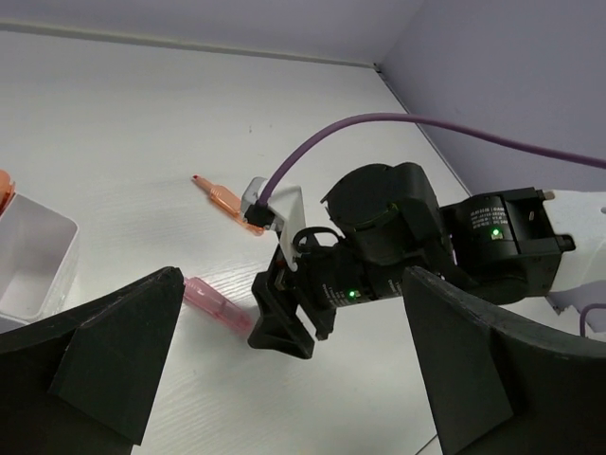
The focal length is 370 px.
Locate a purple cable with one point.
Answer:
(379,118)

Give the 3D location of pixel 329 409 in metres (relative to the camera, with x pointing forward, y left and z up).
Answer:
(0.410, -0.026, -0.196)

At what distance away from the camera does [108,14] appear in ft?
1.879

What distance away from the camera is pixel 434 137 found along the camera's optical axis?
35.95 inches

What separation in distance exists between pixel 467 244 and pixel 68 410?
0.261 m

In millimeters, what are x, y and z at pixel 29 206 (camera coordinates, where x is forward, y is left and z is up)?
(298, 224, 22)

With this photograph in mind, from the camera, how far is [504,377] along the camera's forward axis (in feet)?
0.245

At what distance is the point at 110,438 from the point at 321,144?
60.7 cm

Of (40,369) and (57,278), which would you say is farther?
(57,278)

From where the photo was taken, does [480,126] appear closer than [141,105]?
No

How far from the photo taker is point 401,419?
445 millimetres

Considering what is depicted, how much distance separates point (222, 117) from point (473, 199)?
16.74 inches

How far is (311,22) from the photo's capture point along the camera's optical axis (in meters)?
0.769

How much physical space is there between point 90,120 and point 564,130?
0.806 m

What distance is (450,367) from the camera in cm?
10.3

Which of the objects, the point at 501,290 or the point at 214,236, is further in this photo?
the point at 214,236

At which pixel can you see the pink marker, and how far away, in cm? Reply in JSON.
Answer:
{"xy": [216, 305], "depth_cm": 40.3}

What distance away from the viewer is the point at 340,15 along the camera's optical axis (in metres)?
0.790

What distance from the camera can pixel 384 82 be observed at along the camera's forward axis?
94.3 centimetres

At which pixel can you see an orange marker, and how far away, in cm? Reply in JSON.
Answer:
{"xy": [225, 202], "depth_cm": 48.2}
